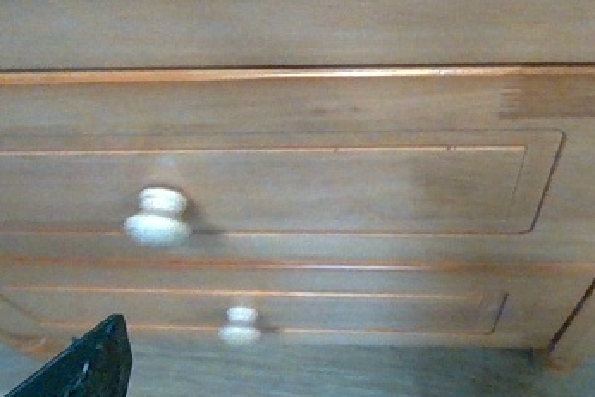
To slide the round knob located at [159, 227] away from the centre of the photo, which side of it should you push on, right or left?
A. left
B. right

B.

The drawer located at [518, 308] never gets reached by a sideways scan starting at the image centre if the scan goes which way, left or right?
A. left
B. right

A.

